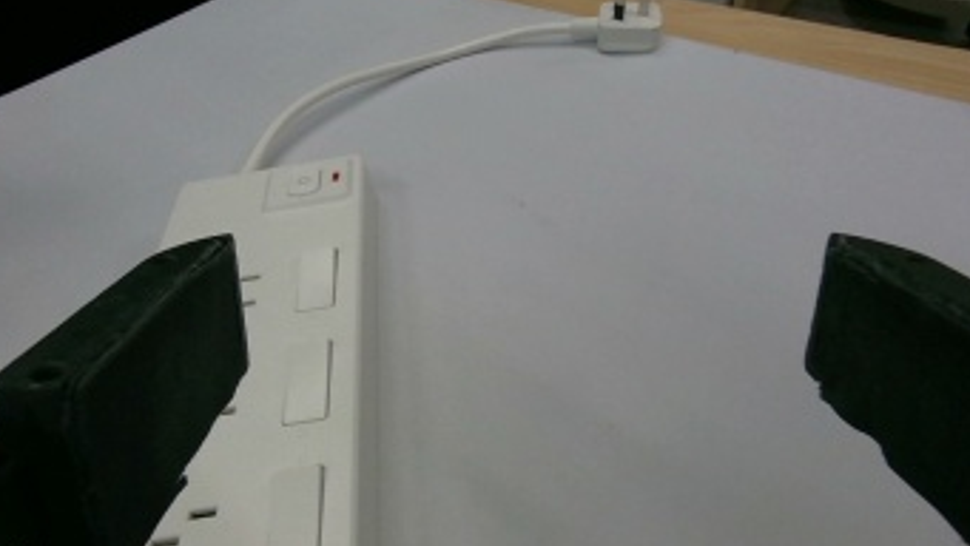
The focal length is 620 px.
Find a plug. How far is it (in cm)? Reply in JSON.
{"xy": [630, 21], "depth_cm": 35.7}
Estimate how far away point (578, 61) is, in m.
0.367
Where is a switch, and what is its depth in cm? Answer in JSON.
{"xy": [305, 393], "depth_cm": 19.0}
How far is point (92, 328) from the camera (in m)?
0.067
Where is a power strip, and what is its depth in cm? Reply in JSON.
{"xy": [277, 499], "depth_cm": 16.7}
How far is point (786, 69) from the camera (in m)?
0.333
